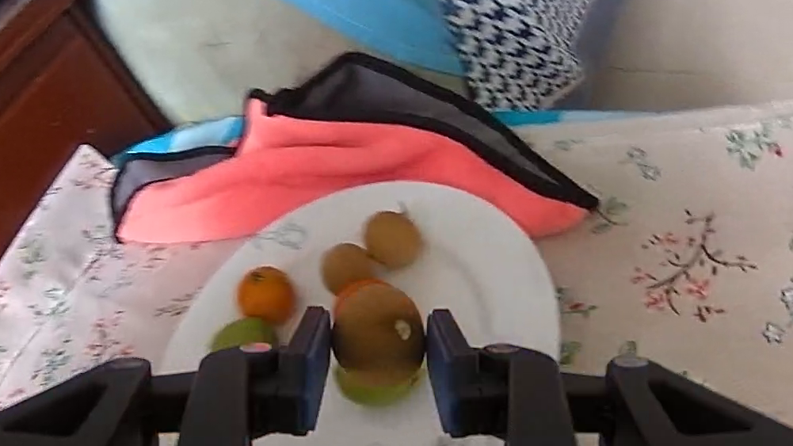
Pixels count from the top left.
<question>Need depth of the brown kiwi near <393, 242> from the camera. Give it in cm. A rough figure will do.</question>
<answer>28 cm.</answer>
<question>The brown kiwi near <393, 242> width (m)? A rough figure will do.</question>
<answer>0.03 m.</answer>
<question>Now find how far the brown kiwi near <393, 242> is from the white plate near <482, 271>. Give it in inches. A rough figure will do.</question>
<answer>2 in.</answer>
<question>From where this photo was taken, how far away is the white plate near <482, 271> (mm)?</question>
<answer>266 mm.</answer>
